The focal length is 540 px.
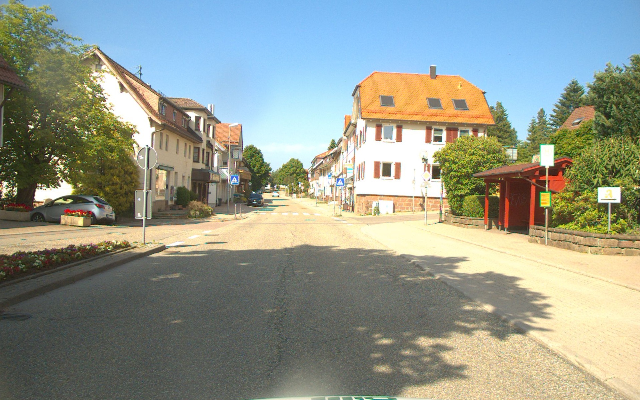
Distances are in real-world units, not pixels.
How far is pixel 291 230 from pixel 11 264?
1541cm

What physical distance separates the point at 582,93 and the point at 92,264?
18.6 metres

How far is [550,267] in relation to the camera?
12.3m

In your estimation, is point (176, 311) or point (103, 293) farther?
point (103, 293)

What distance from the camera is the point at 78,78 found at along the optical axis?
2738cm

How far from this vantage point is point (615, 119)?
61.1 feet

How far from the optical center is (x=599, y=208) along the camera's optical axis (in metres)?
16.3

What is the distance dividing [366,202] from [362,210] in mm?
2172

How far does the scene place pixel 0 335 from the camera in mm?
5809

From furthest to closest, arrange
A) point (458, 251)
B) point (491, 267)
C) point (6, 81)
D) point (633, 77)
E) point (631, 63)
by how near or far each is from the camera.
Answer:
point (6, 81) → point (631, 63) → point (633, 77) → point (458, 251) → point (491, 267)

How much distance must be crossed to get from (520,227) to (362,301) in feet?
66.2

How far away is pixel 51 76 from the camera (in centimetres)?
2573

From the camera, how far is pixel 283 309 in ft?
24.3

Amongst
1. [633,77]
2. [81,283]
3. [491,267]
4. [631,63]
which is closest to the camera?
[81,283]

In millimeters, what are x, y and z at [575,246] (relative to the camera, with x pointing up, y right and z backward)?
(-1429, 7492, -16112)

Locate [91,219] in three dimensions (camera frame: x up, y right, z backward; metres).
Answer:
(-0.87, -9.42, -21.68)

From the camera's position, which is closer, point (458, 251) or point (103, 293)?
point (103, 293)

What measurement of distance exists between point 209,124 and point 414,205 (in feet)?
77.8

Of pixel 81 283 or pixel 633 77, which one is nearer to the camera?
pixel 81 283

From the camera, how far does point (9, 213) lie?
2179 centimetres

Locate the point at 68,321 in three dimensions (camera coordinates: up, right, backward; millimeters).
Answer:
(-1445, -3130, -6558)

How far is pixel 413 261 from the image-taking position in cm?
1292

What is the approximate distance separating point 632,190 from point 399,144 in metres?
28.0
